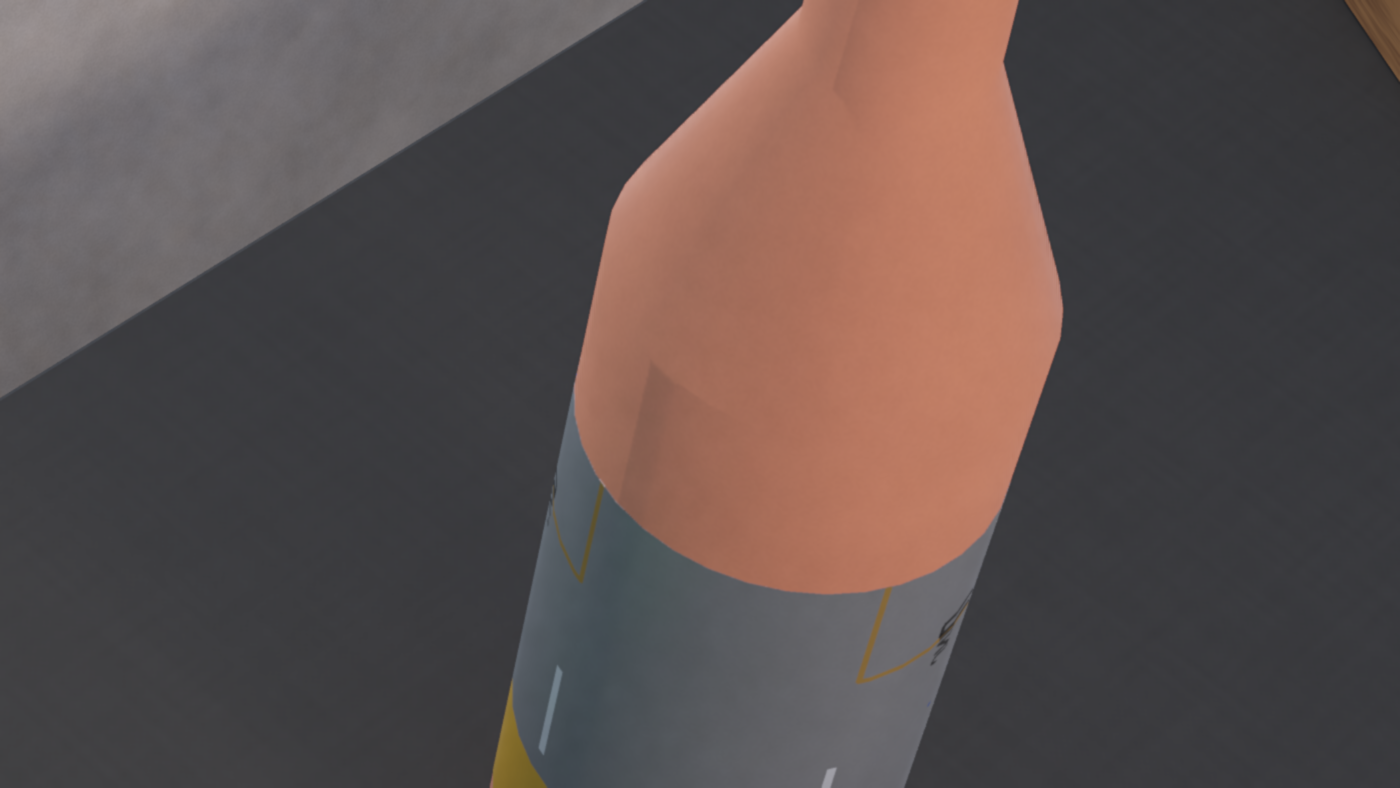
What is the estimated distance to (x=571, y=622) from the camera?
64.6cm

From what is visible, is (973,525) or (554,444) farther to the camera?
(554,444)

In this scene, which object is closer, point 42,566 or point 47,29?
point 42,566

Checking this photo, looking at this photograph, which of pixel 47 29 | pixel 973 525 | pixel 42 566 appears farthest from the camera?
pixel 47 29

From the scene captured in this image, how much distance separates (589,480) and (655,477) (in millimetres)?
22

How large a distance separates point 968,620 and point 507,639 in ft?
0.334

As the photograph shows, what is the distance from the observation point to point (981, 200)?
0.575 meters

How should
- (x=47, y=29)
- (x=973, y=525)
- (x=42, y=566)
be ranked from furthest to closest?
1. (x=47, y=29)
2. (x=42, y=566)
3. (x=973, y=525)

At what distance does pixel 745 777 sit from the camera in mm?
648

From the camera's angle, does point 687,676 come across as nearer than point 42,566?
Yes

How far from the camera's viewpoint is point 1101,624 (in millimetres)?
816

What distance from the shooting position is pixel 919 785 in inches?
30.65

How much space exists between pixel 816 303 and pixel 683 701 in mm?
93

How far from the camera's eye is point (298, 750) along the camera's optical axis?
75.8 cm

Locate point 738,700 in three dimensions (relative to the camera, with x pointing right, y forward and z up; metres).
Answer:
(0.007, 0.633, -0.052)

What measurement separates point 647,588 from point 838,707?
4.1 centimetres

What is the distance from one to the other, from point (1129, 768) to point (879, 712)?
0.522 ft

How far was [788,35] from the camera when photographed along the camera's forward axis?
0.573m

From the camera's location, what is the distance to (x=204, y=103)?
1.143 meters

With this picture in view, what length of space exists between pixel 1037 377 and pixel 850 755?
0.087 m

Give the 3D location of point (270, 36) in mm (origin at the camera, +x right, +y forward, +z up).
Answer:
(-132, 1149, 110)

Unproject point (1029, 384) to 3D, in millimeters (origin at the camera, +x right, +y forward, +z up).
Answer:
(53, 599, 2)

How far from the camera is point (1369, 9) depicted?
961 millimetres
